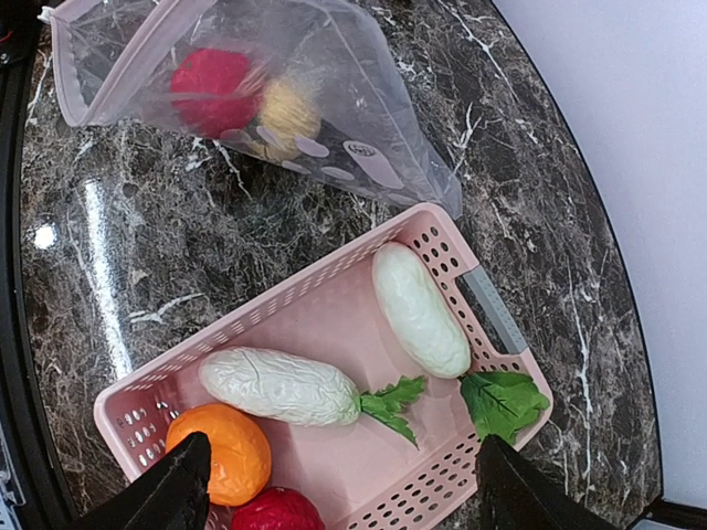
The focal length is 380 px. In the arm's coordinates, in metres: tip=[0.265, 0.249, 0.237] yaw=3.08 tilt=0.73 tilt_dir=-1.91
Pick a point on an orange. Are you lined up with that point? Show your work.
Orange: pixel (241, 458)
Spot straight below the gripper: (287, 397)
Error right in the image ≈ -0.033 m
Error up in the image ≈ -0.046 m
Image right, in the arm's axes = (cos(yaw), sin(yaw)) = (cos(3.08), sin(3.08)) = (-0.998, 0.062)
Image up, in the arm's axes = (-sin(yaw), cos(yaw)) = (-0.062, -0.998)
Move = error right × image right + error up × image up = -0.033 × (-0.998, 0.062) + (-0.046) × (-0.062, -0.998) = (0.036, 0.044) m
New position = tip + move = (0.265, 0.249) + (0.036, 0.044) = (0.301, 0.293) m
Distance to move = √(0.036² + 0.044²) = 0.057 m
Lined up (within 0.02 m)? 0.057 ≥ 0.02, so no
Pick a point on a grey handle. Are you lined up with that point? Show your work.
Grey handle: pixel (475, 278)
Spot straight below the gripper: (287, 397)
Error right in the image ≈ 0.138 m
Error up in the image ≈ 0.087 m
Image right, in the arm's axes = (cos(yaw), sin(yaw)) = (cos(3.08), sin(3.08)) = (-0.998, 0.062)
Image up, in the arm's axes = (-sin(yaw), cos(yaw)) = (-0.062, -0.998)
Move = error right × image right + error up × image up = 0.138 × (-0.998, 0.062) + 0.087 × (-0.062, -0.998) = (-0.143, -0.078) m
New position = tip + move = (0.265, 0.249) + (-0.143, -0.078) = (0.122, 0.171) m
Distance to move = √((-0.143)² + (-0.078)²) = 0.163 m
Lined up (within 0.02 m)? 0.163 ≥ 0.02, so no
